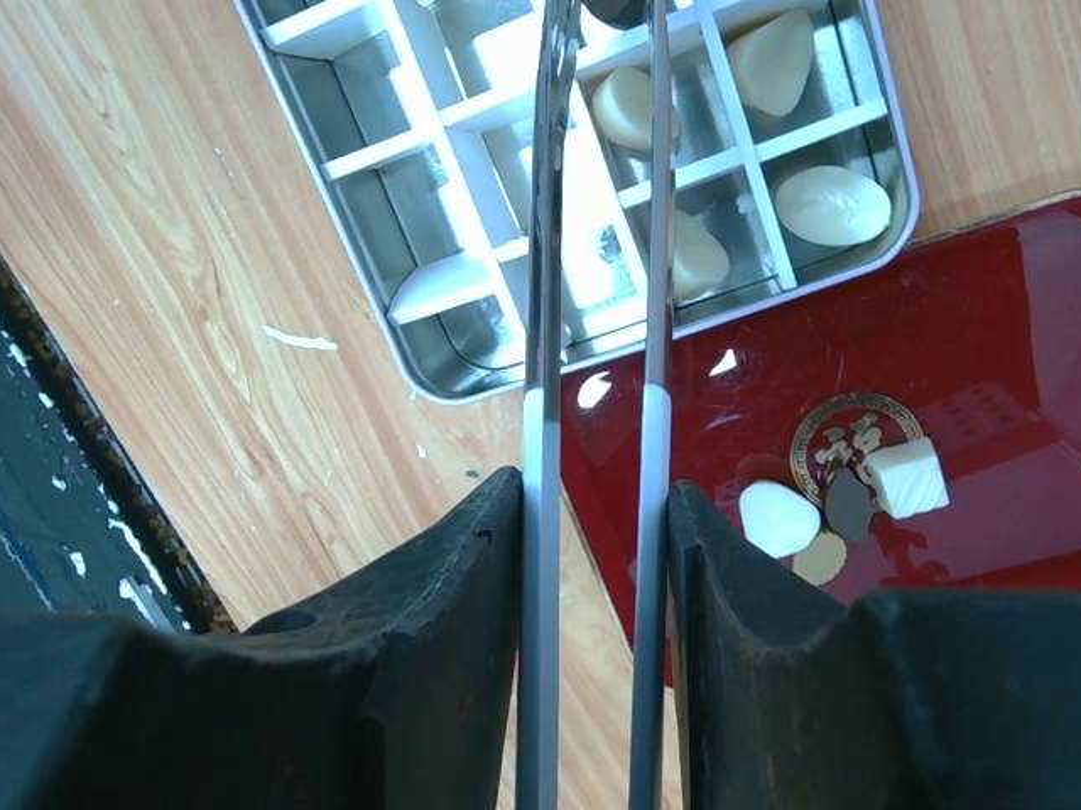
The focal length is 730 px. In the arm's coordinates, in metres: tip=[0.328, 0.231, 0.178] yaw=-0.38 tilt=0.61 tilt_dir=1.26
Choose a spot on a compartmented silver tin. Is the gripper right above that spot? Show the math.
Compartmented silver tin: at (406, 193)
Where the gripper would land: (628, 366)
Gap right in the image ≈ -0.090 m
Gap up in the image ≈ 0.062 m
Image right, in the arm's axes = (cos(yaw), sin(yaw)) = (cos(-0.38), sin(-0.38)) = (0.929, -0.371)
Image up, in the arm's axes = (-sin(yaw), cos(yaw)) = (0.371, 0.929)
Move = gap right × image right + gap up × image up = -0.090 × (0.929, -0.371) + 0.062 × (0.371, 0.929) = (-0.061, 0.091) m
Goal = tip + move = (0.328, 0.231) + (-0.061, 0.091) = (0.267, 0.322) m
Distance to move = √((-0.061)² + 0.091²) = 0.110 m
Lined up (within 0.02 m)? 0.110 ≥ 0.02, so no
